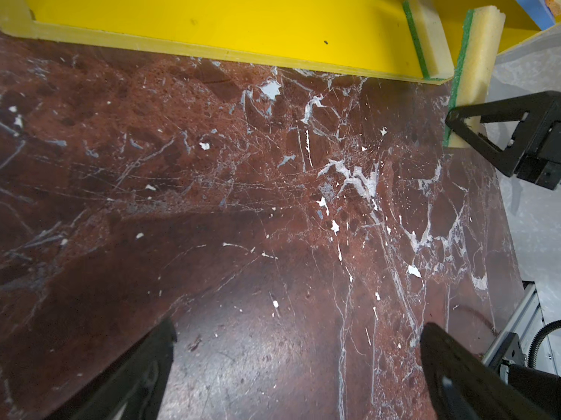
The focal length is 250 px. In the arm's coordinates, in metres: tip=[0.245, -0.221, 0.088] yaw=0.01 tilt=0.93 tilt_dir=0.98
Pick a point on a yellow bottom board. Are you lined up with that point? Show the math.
Yellow bottom board: pixel (210, 17)
Going straight down, the gripper lands at: (215, 311)
Gap right in the image ≈ -0.023 m
Gap up in the image ≈ 0.181 m
Image right, in the arm's axes = (cos(yaw), sin(yaw)) = (cos(0.01), sin(0.01)) = (1.000, 0.010)
Image up, in the arm's axes = (-sin(yaw), cos(yaw)) = (-0.010, 1.000)
Move = gap right * image right + gap up * image up = -0.023 * (1.000, 0.010) + 0.181 * (-0.010, 1.000) = (-0.025, 0.181) m
New position = tip + move = (0.245, -0.221) + (-0.025, 0.181) = (0.220, -0.040) m
Length of the move = sqrt((-0.025)^2 + 0.181^2) = 0.183 m
Lined up (within 0.02 m)? 0.183 >= 0.02, so no
